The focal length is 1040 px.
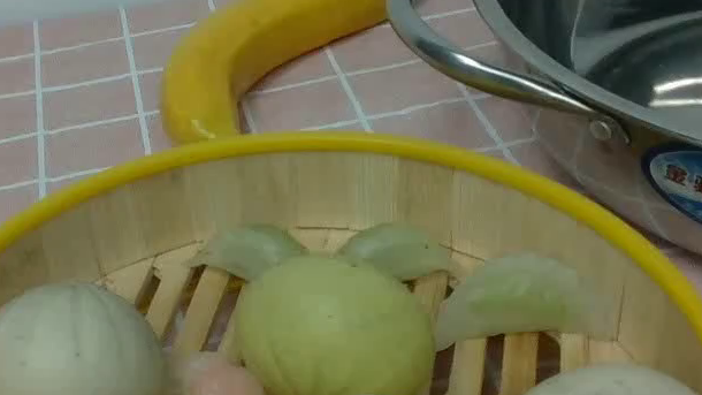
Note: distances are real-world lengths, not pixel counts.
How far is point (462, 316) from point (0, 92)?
0.253m

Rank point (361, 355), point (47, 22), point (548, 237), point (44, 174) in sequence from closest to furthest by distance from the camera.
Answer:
point (361, 355)
point (548, 237)
point (44, 174)
point (47, 22)

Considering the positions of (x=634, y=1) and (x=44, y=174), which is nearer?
(x=44, y=174)

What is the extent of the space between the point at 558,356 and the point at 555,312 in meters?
0.013

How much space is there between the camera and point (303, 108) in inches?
16.73

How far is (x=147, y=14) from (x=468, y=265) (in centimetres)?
25.3

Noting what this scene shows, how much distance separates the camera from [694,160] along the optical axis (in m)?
0.293

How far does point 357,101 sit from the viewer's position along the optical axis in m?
0.427

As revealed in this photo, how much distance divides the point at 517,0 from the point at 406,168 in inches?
4.45

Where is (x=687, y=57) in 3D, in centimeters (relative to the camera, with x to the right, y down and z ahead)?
(13.1, -5.5, 43.4)

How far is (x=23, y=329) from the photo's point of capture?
247 mm

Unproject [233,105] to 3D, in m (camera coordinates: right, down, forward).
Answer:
(-0.045, -0.035, 0.396)

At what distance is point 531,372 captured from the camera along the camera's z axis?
0.287 meters

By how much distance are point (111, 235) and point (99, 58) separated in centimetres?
17.9

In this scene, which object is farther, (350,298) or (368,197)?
(368,197)

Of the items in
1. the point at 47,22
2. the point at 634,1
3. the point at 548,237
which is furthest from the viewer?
the point at 47,22

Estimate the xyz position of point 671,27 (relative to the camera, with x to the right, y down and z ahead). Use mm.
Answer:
(127, -68, 443)

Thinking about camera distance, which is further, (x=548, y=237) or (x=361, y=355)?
(x=548, y=237)

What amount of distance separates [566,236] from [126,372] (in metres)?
0.128

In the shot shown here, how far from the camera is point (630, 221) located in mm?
347

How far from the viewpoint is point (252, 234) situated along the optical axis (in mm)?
321

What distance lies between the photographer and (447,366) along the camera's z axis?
0.294 metres

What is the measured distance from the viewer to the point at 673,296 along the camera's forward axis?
26.6 centimetres
